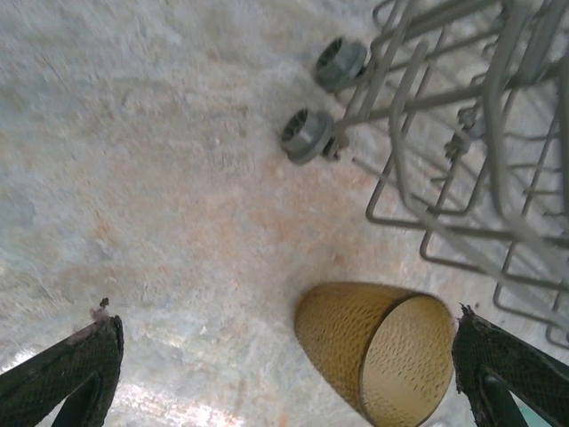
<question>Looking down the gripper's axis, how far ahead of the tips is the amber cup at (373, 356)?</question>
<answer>Around 4.6 cm</answer>
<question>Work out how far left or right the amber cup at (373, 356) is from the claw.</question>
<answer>Right: 4.1 cm</answer>
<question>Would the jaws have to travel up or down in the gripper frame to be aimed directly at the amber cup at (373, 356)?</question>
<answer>Down</answer>
